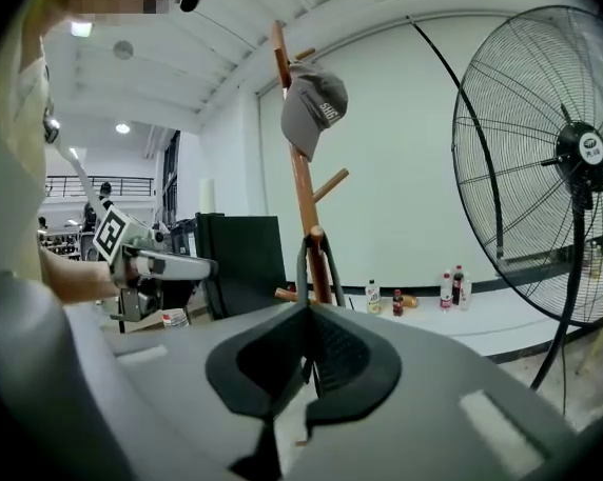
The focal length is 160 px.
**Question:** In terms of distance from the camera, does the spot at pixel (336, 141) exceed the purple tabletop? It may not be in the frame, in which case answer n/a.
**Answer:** n/a

**Question:** please estimate depth for the spot at pixel (265, 97)
In m, please.
**Answer:** About 1.38 m from the camera.

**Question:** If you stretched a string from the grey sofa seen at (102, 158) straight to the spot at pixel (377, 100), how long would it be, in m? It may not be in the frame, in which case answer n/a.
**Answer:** n/a

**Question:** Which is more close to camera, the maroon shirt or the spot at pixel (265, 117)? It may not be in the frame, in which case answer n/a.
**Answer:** n/a

**Question:** Could you estimate how far the grey cap is from the camera, in m? It may not be in the frame, in which case answer n/a.
**Answer:** I'd estimate 0.25 m.

